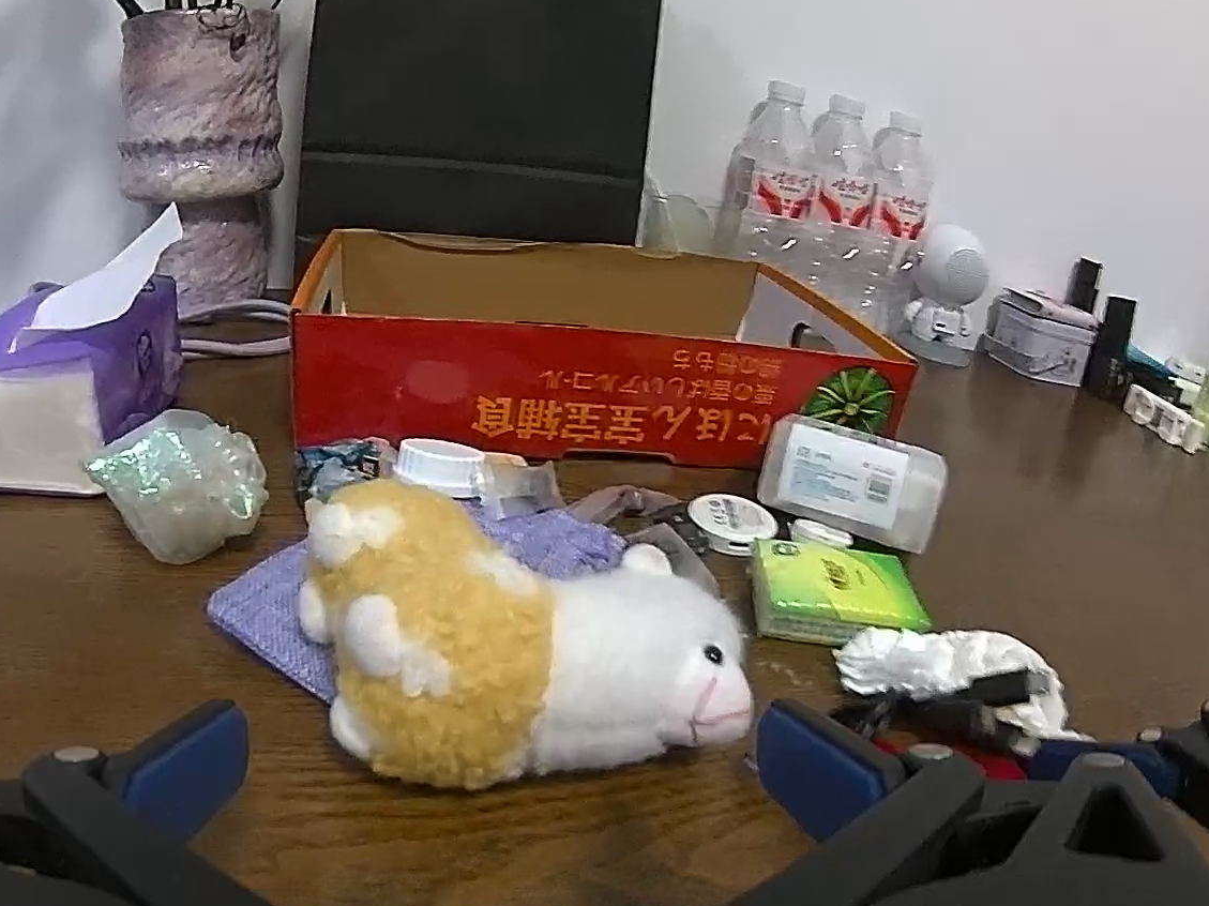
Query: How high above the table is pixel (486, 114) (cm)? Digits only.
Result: 16.0
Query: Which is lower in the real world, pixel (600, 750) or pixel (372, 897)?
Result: pixel (372, 897)
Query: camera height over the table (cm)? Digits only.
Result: 17.7
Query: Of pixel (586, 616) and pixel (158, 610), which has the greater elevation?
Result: pixel (586, 616)
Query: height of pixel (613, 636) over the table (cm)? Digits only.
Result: 4.8
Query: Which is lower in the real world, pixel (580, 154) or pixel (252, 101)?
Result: pixel (580, 154)
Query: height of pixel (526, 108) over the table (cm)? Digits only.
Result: 16.8
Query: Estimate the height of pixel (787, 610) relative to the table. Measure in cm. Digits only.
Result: 1.7
